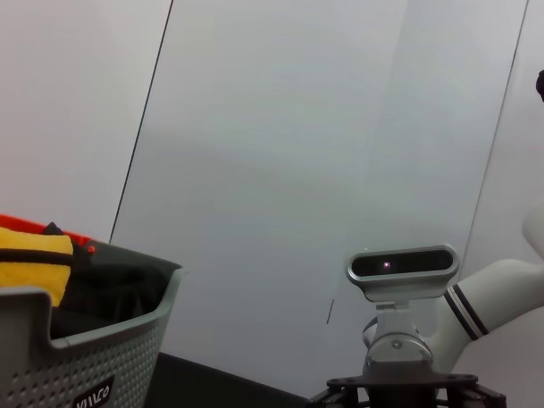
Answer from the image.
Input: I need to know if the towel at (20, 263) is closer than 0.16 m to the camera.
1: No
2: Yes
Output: 1
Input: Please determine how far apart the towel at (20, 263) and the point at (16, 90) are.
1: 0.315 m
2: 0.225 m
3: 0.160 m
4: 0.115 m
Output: 1
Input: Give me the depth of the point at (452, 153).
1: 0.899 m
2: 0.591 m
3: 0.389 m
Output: 1
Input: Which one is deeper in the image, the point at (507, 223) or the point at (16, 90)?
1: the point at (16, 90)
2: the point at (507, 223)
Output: 2
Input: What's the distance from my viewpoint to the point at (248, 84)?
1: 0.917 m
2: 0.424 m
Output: 1
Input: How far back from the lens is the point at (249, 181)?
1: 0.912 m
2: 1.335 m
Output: 1
